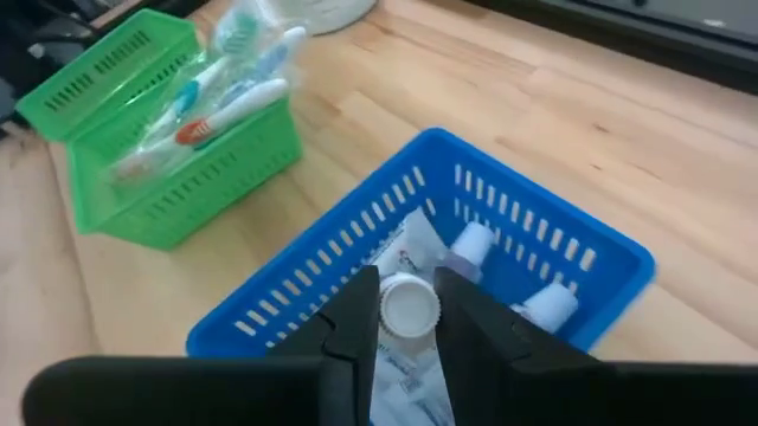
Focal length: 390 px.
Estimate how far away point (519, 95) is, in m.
0.26
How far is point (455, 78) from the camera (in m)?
0.29
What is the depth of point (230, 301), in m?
0.17
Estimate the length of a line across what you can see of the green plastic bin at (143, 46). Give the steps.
Real size ≈ 16.1 cm
Opposite edges: (40, 132), (188, 21)
Size in the image = √((188 − 40)² + (132 − 21)²) = 185 px
